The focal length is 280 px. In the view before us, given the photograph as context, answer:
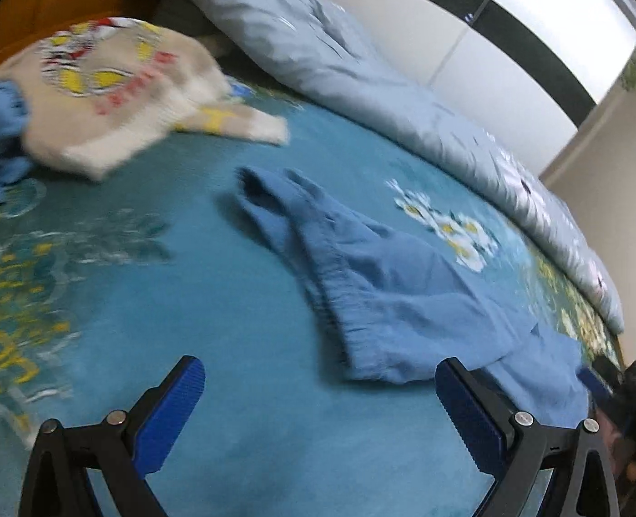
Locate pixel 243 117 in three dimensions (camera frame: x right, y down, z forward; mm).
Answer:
(-101, -194, 339)

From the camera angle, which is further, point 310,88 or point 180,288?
point 310,88

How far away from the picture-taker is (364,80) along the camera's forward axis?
0.515m

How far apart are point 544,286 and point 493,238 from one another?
0.579ft

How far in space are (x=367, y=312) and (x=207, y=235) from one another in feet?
0.459

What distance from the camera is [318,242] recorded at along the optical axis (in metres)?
0.219

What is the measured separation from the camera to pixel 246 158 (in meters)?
0.302

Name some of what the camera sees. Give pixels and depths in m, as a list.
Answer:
- pale blue quilt [358, 69]: 0.529 m
- beige sweatshirt [121, 91]: 0.236 m

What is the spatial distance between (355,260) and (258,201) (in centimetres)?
10.1

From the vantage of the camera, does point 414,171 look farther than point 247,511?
Yes

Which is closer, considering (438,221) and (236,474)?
(236,474)

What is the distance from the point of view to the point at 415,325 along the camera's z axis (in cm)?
20.6

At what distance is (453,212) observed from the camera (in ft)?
1.417

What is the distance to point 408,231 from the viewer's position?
34.1cm

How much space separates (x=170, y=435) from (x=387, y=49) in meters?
1.800

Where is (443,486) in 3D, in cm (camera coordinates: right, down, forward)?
(10.0, 17.7, 14.8)

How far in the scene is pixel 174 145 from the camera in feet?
0.890

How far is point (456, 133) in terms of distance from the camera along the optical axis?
1.847 feet
